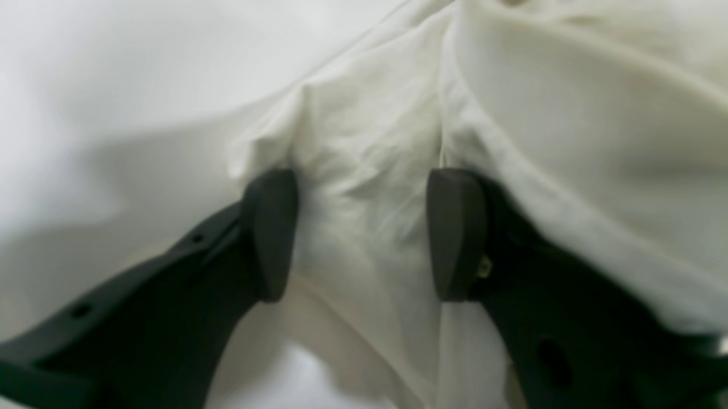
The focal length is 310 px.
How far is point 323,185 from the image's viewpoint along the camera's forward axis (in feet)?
0.35

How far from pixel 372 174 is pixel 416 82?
0.04 metres

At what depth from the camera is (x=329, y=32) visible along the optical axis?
0.12 meters

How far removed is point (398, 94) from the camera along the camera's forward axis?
10.9 cm

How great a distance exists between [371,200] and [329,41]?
0.06 metres

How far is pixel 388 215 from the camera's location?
10.7cm

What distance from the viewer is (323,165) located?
106 millimetres

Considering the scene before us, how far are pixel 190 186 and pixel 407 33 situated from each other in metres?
0.09

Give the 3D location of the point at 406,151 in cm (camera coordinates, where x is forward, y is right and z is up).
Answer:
(10.5, 1.2, 1.9)

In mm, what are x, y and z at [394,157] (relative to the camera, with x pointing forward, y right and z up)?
(104, 8, 17)

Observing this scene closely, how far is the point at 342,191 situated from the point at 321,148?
0.053ft

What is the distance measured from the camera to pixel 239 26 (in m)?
0.11

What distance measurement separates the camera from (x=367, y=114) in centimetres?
10.7

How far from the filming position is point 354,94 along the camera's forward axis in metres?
0.11

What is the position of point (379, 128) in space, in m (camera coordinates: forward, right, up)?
(0.107, 0.003, 0.028)

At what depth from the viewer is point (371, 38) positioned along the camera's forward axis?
0.11 meters
